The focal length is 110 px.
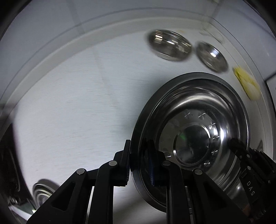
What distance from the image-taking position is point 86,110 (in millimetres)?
210

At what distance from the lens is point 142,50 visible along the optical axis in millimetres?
253

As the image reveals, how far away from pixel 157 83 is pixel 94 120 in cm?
16.2

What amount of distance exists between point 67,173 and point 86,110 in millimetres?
159

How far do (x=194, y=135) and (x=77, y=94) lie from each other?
252 millimetres

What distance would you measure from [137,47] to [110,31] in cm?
13.1

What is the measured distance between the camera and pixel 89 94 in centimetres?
21.8

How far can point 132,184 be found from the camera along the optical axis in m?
0.188

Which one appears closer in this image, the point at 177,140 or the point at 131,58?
the point at 177,140

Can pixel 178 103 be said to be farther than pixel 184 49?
No

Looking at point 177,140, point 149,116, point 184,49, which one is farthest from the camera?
point 184,49

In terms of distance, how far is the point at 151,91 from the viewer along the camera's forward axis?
23.0 cm

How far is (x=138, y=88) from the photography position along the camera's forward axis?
0.749 ft

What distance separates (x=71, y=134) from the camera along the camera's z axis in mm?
199

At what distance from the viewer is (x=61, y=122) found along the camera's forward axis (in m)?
0.201

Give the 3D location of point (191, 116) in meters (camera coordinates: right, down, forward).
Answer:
(0.079, 0.002, 0.141)

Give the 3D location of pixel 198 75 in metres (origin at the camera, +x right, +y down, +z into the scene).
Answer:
(0.072, -0.046, 0.103)
